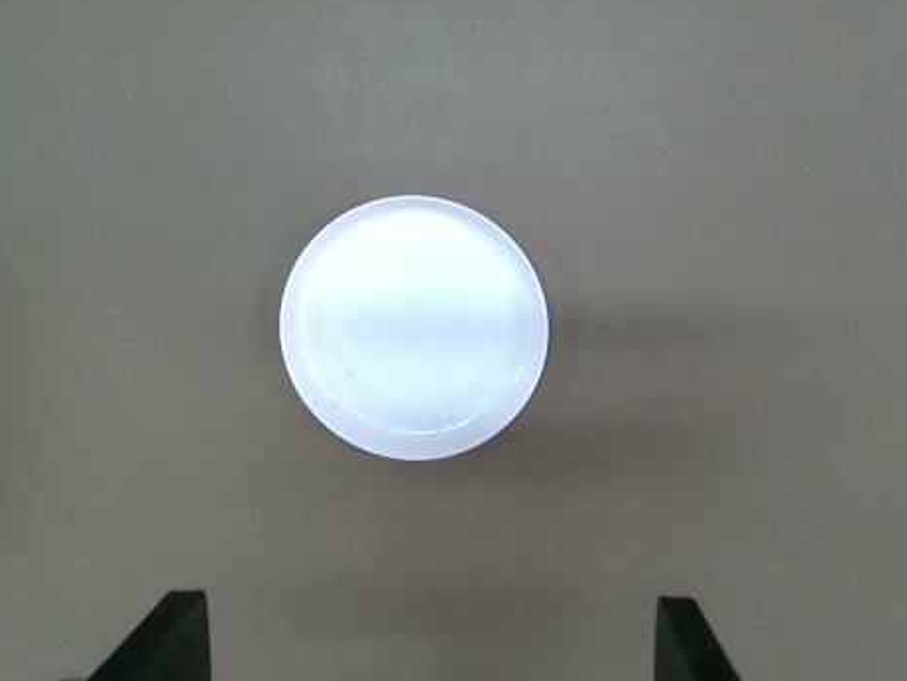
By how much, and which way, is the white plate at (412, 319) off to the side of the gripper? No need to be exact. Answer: 4cm to the left
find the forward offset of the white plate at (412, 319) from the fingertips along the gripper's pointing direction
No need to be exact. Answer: ~38cm
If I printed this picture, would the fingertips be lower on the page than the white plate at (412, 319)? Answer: yes
